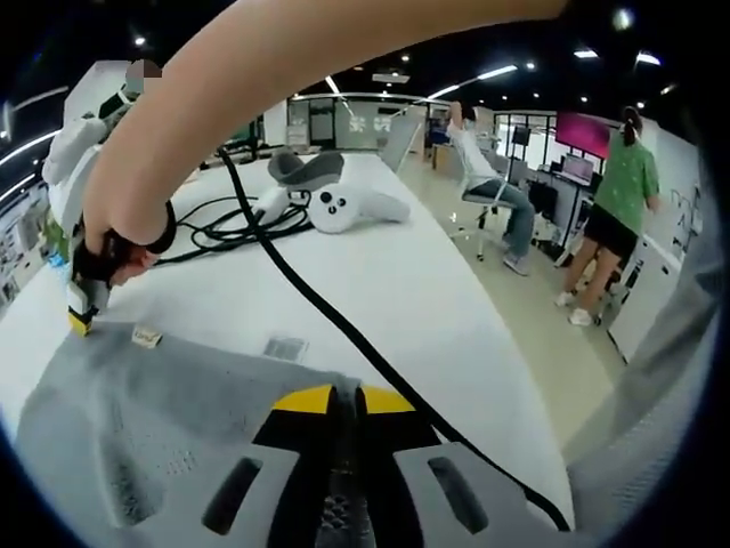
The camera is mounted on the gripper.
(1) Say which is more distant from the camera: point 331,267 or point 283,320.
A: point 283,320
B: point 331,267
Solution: B
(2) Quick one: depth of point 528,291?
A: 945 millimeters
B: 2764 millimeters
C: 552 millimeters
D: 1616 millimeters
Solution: D
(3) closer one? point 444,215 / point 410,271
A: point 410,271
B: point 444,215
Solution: A
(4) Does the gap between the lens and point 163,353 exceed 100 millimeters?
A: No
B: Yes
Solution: B
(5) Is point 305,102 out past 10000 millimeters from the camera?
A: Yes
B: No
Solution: B
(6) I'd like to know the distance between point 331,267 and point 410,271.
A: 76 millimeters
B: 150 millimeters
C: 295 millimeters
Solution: A
